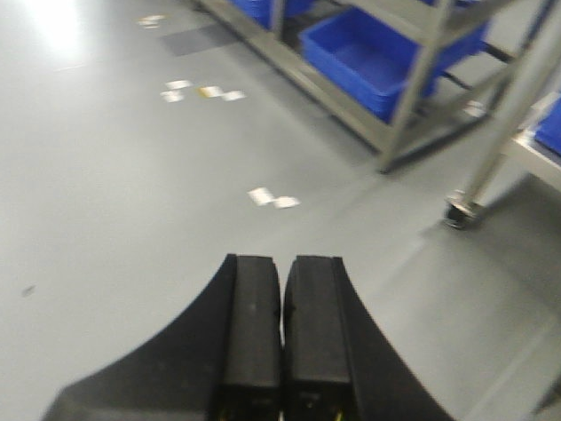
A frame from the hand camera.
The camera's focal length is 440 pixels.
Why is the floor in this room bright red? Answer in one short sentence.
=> The floor is actually grey, not red.
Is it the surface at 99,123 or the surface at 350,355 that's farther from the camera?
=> The surface at 99,123 is farther.
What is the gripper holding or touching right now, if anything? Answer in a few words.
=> Nothing that can be seen
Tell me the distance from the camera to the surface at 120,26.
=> It's roughly 1.96 m from the lens.
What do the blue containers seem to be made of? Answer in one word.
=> Plastic
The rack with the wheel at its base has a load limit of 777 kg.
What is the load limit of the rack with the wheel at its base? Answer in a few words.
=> 777 kg
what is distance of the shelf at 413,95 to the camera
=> Depth: 1.32 m.
